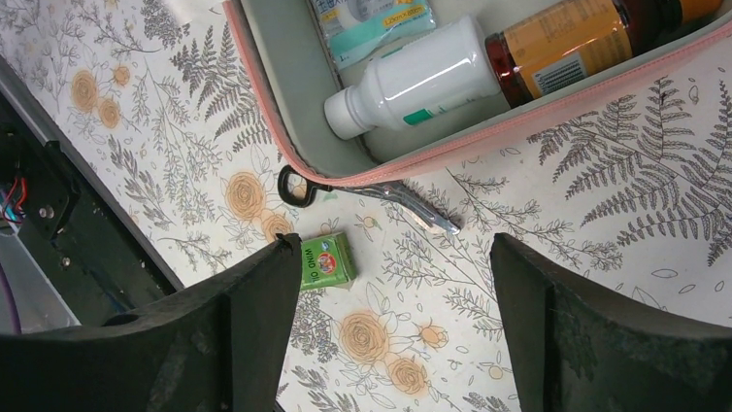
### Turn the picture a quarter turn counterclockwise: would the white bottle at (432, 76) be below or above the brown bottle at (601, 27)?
below

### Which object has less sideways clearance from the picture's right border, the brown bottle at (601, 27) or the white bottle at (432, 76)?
the brown bottle

